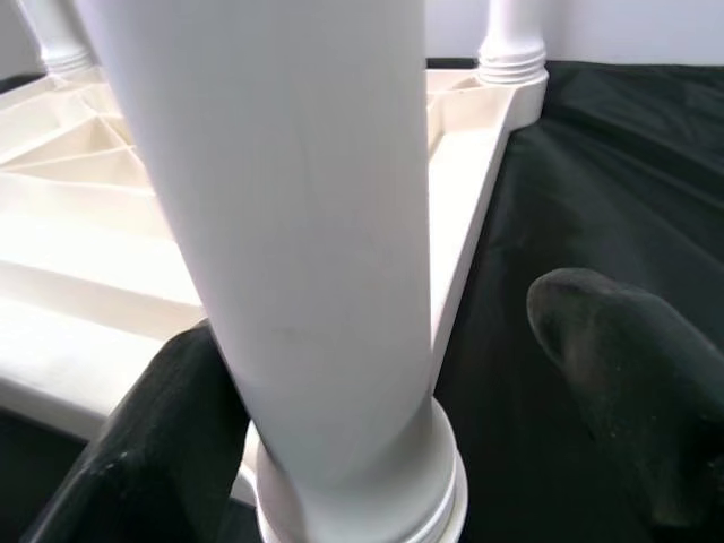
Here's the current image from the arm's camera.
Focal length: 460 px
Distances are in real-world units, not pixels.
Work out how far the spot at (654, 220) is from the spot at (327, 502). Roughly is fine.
My estimate is 23 centimeters.

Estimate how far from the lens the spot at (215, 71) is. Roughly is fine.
Maybe 4 centimeters.

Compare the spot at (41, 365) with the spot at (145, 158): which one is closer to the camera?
The spot at (145, 158) is closest.

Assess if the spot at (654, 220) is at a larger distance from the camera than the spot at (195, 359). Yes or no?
yes

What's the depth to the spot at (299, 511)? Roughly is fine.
That's 8 centimeters.

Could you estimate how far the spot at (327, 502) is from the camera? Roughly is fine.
7 centimeters.

